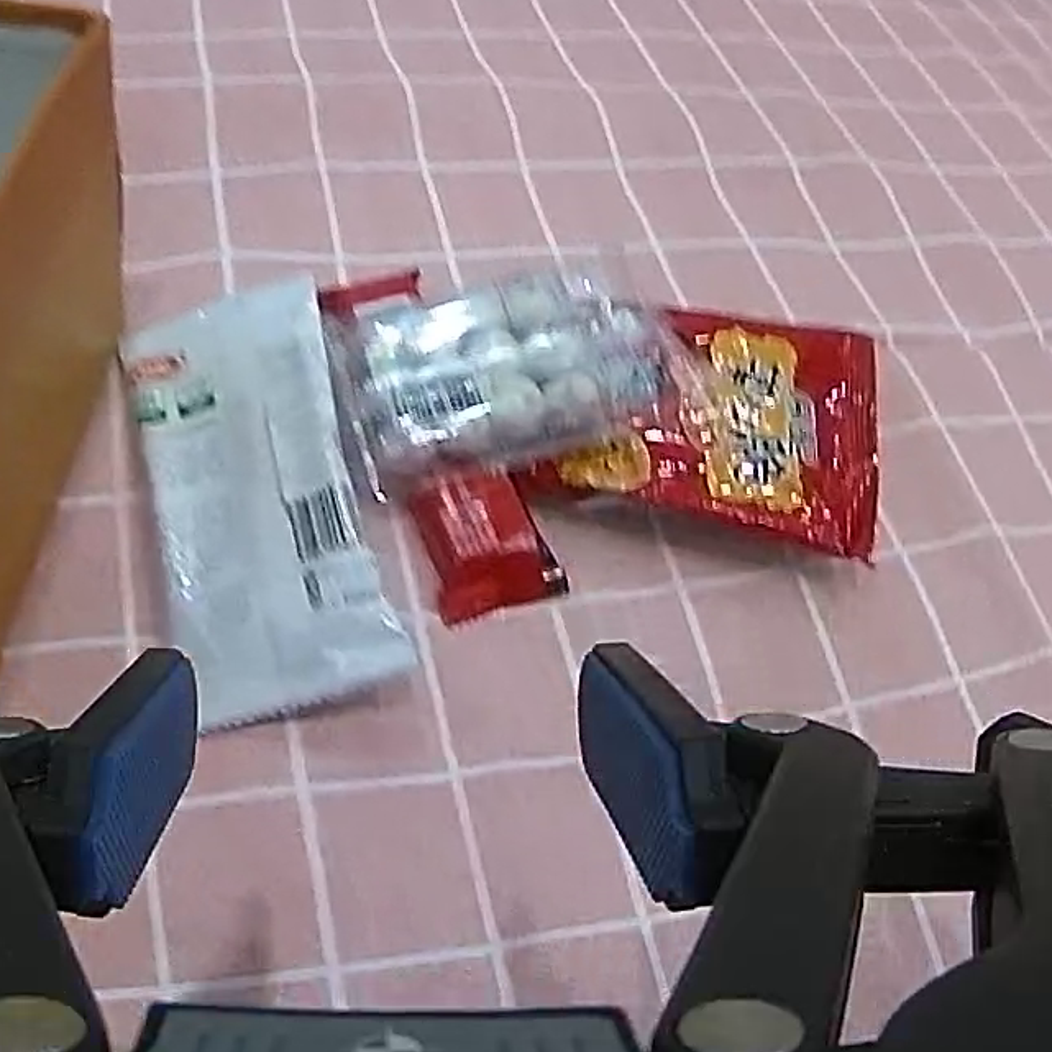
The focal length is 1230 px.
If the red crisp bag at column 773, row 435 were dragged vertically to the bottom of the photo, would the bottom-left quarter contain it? no
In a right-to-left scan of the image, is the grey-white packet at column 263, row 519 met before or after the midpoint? after
